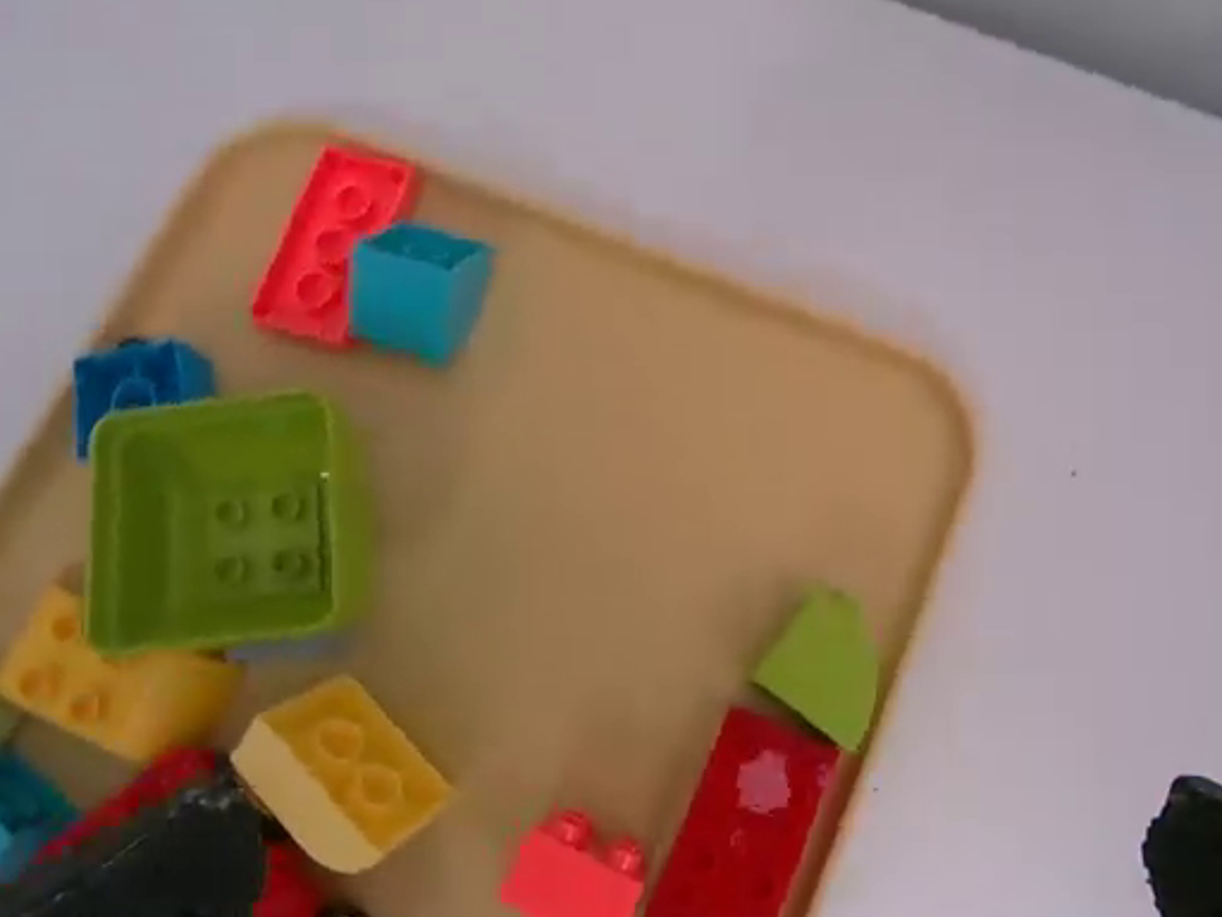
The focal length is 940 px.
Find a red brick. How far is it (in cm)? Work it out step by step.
Location: (741, 848)
Endpoints: (685, 821), (799, 869)
Span in the image = √((799 − 685)² + (869 − 821)²) = 124 px
Physical span ≈ 3.2 cm
Distance = focal length × physical span ÷ span in the image = 940 × 3.2 ÷ 124 = 24.3 cm
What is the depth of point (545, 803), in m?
0.265
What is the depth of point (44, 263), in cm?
30.8
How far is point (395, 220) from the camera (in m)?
0.297
